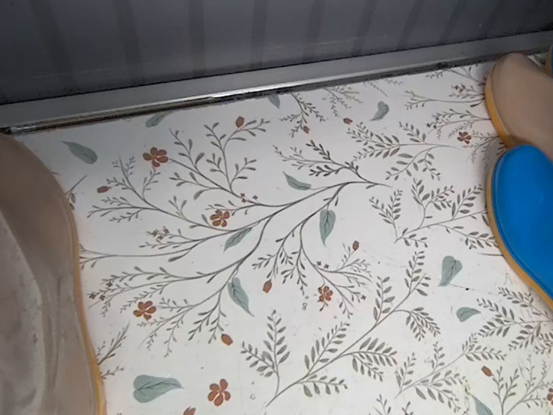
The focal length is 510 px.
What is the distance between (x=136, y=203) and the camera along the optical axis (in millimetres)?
436

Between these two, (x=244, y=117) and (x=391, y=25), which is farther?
(x=391, y=25)

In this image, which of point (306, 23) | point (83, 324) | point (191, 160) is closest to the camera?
point (83, 324)

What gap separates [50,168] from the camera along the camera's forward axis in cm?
44.3

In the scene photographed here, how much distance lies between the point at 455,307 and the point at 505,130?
0.190 metres

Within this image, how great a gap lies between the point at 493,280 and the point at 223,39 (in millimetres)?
324

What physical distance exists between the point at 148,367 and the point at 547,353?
1.077ft

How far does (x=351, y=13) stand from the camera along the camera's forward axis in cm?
50.0

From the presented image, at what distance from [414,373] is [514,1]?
0.411m

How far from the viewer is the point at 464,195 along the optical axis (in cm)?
47.0

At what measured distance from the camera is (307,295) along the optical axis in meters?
0.415

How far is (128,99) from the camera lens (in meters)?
0.479

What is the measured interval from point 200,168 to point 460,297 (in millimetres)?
250

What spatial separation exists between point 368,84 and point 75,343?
342 millimetres

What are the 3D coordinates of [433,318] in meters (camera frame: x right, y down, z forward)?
(0.136, 0.090, 0.416)

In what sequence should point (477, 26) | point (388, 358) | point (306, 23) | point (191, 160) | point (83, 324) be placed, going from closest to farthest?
point (83, 324) → point (388, 358) → point (191, 160) → point (306, 23) → point (477, 26)

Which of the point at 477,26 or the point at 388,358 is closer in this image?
the point at 388,358

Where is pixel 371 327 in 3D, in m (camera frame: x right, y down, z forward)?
(0.081, 0.093, 0.408)

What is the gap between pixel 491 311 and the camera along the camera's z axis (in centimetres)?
42.3

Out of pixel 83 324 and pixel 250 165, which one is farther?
pixel 250 165

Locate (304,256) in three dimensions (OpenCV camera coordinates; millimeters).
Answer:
(27, 39, 429)

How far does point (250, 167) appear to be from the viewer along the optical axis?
46.0 centimetres

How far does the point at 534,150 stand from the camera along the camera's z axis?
0.435 meters
